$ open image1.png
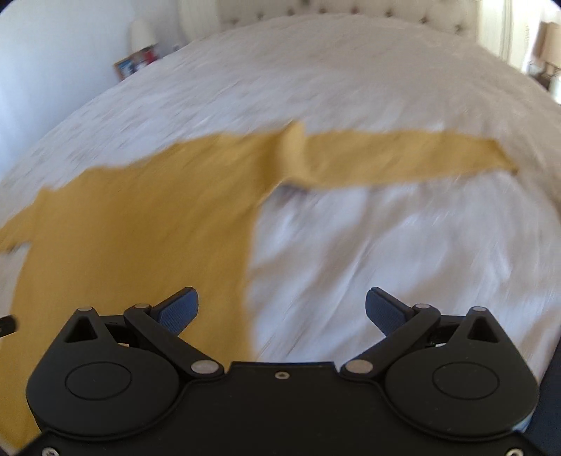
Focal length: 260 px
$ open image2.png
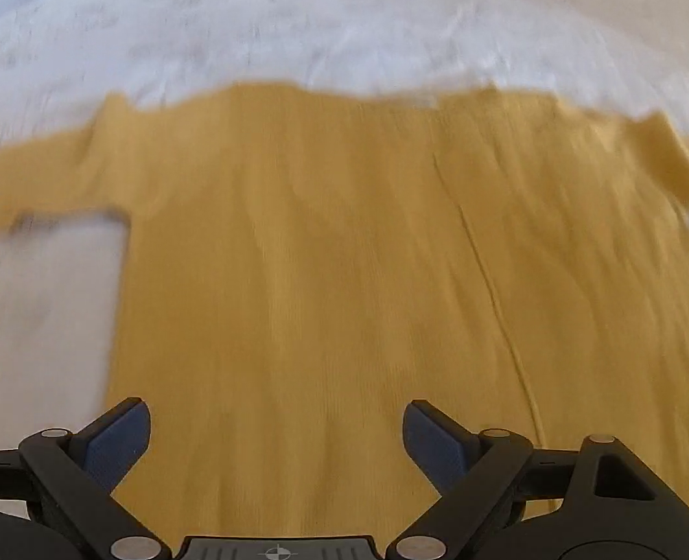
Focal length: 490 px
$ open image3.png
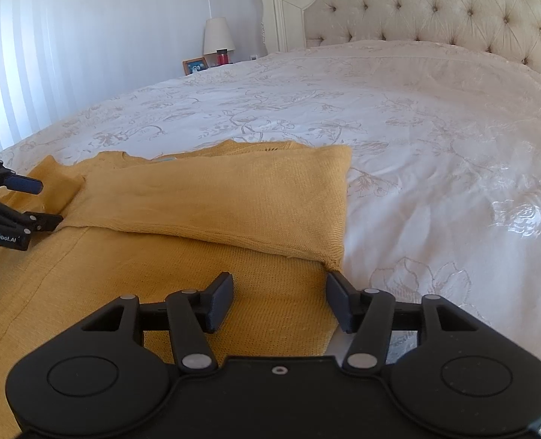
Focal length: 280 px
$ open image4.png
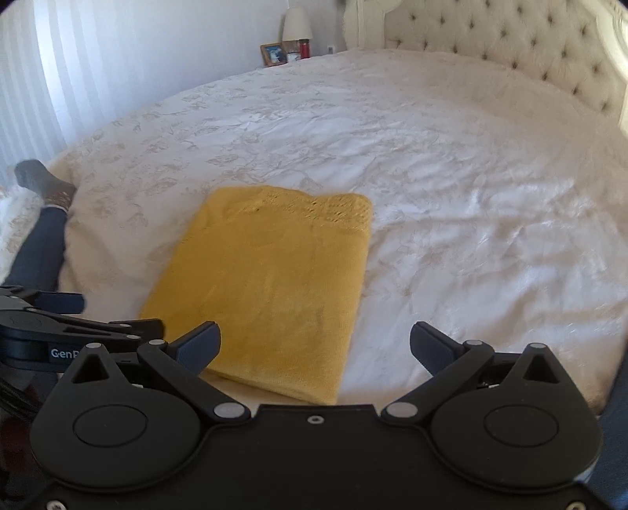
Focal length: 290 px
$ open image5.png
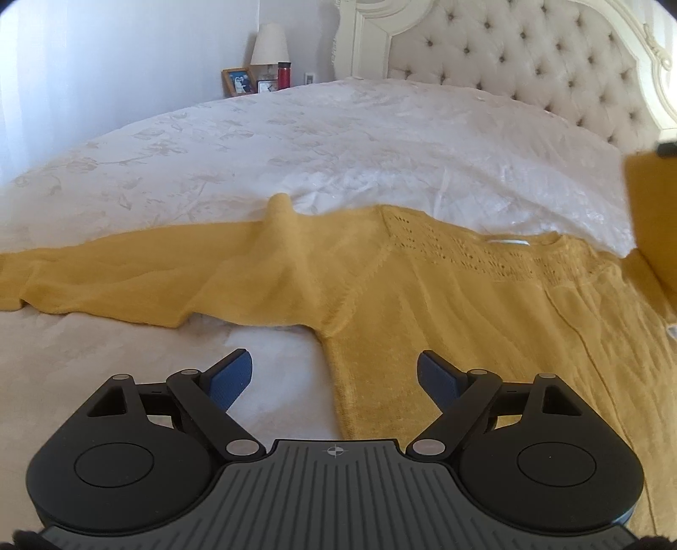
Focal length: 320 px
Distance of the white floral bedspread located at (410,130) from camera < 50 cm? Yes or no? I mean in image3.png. yes
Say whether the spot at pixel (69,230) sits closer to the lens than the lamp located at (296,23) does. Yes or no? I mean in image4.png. yes
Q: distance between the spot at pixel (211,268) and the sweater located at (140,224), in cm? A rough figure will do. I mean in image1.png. Going straight from the spot at pixel (211,268) to the sweater located at (140,224) covers 12 cm.
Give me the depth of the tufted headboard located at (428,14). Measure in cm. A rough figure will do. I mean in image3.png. Measured from the camera, the tufted headboard located at (428,14) is 72 cm away.
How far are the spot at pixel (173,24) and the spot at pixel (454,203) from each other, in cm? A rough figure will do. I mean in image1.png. The segment joining the spot at pixel (173,24) and the spot at pixel (454,203) has a length of 177 cm.
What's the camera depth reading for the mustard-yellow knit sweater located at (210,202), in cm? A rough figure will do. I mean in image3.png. The mustard-yellow knit sweater located at (210,202) is at a depth of 19 cm.
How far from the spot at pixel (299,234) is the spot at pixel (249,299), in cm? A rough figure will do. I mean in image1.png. The spot at pixel (249,299) and the spot at pixel (299,234) are 8 cm apart.
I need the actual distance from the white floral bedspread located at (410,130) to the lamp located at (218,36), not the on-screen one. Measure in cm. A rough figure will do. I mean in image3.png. Taking depth into account, the white floral bedspread located at (410,130) and the lamp located at (218,36) are 148 cm apart.
